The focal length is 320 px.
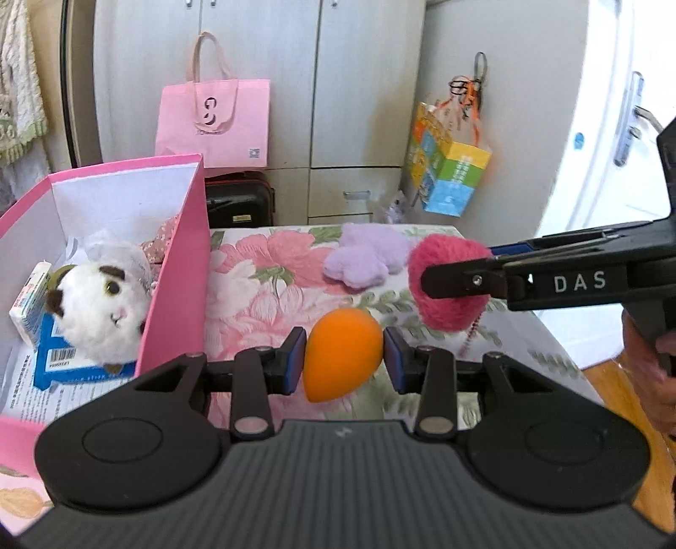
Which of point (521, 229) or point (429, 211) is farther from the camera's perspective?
point (429, 211)

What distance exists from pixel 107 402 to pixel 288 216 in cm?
107.6

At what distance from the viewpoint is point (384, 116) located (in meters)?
0.984

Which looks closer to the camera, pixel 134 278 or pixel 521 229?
pixel 134 278

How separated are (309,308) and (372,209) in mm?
952

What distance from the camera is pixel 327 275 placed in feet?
0.994

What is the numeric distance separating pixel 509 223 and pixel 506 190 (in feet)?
0.242

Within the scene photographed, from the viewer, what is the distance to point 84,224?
0.280 metres

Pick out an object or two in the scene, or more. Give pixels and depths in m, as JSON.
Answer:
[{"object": "white plush", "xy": [99, 312], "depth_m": 0.146}, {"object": "bed", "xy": [261, 270], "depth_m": 0.323}]

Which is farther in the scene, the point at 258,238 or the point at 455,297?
the point at 258,238

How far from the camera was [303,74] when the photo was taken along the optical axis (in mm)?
830

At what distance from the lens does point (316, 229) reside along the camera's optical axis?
397mm

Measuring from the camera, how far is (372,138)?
102.1 cm

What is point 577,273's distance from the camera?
8.5cm

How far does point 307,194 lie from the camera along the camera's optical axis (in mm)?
1080

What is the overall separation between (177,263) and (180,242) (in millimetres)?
17

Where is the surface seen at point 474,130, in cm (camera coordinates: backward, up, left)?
(-66.7, 31.5, -32.2)

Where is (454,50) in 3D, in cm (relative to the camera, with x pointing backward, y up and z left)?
(-73.6, 62.1, -33.4)
